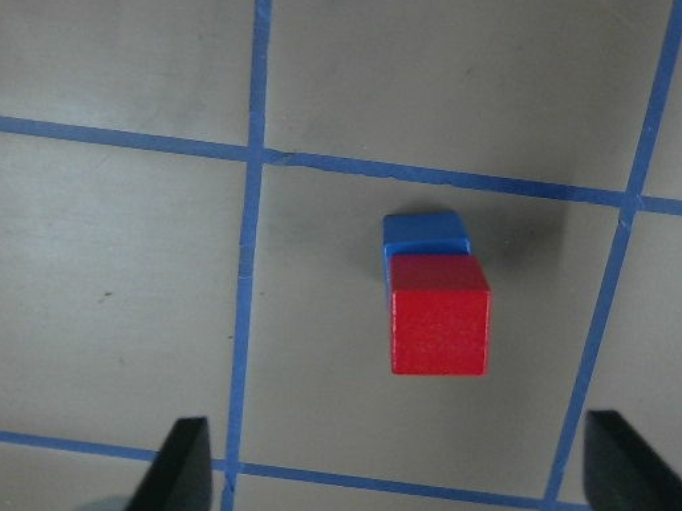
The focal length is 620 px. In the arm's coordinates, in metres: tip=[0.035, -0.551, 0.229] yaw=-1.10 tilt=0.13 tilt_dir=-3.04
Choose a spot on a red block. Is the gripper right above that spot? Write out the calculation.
Red block: at (441, 301)
Going straight down, the gripper lands at: (384, 208)
Error right in the picture: about 0.026 m
Error up in the picture: about -0.023 m
Picture right, in the arm's axes = (cos(yaw), sin(yaw)) = (cos(-1.10), sin(-1.10)) = (0.454, -0.891)
Picture up, in the arm's axes = (-sin(yaw), cos(yaw)) = (0.891, 0.454)
Move = error right * picture right + error up * picture up = 0.026 * (0.454, -0.891) + (-0.023) * (0.891, 0.454) = (-0.009, -0.034) m
Goal = tip + move = (0.035, -0.551) + (-0.009, -0.034) = (0.026, -0.585) m
Distance to move = sqrt((-0.009)^2 + (-0.034)^2) = 0.035 m
Lined up (within 0.02 m)? 0.035 >= 0.02, so no
